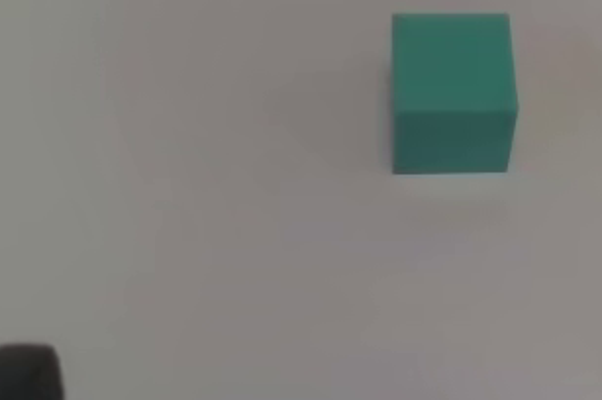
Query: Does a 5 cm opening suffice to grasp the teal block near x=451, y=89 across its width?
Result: Yes.
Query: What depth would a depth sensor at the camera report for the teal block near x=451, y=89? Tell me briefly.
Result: The depth of the teal block near x=451, y=89 is 35.9 cm.
